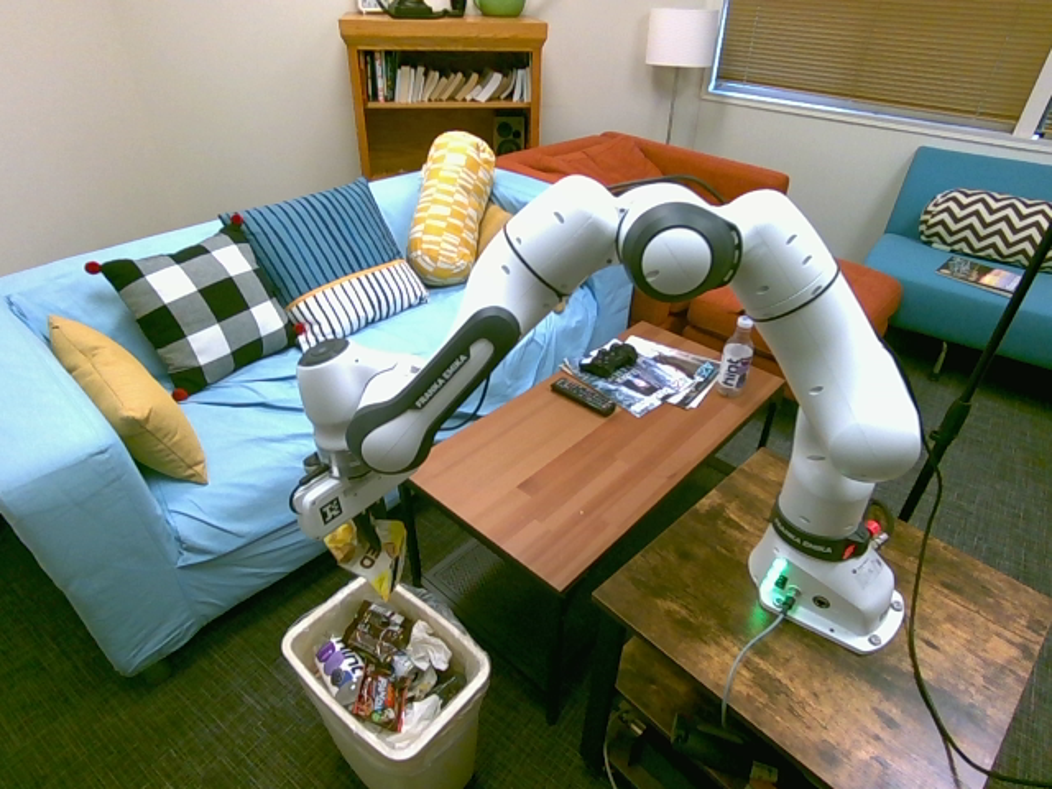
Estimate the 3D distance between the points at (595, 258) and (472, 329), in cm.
16.1
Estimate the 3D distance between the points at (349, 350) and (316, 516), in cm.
23.5
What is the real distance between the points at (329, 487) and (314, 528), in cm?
6.0
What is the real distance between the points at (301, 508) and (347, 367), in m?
0.211
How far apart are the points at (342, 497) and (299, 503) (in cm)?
6.1
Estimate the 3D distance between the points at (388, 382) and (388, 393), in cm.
3.0
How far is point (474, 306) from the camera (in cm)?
73.2
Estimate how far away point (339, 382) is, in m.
0.820
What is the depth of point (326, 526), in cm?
90.2
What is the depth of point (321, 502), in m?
0.882
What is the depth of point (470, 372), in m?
0.741
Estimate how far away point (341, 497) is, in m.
0.911
